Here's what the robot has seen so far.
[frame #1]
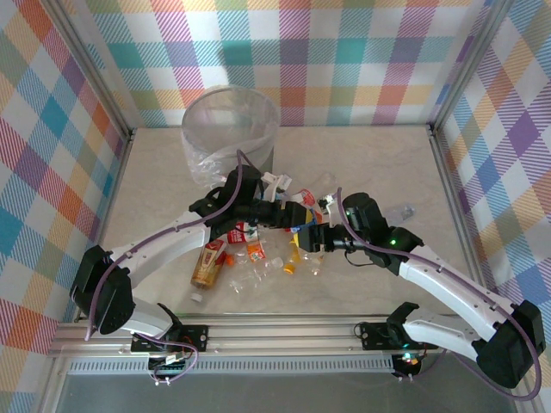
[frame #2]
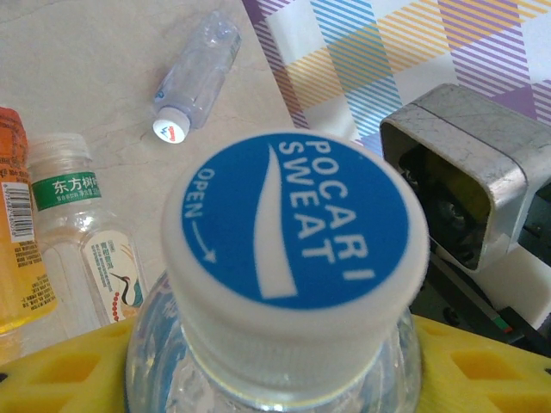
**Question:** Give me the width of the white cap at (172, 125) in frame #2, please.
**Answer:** Roughly 3.0 cm.

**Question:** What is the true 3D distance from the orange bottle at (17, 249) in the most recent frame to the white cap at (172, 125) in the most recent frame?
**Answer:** Roughly 17.5 cm.

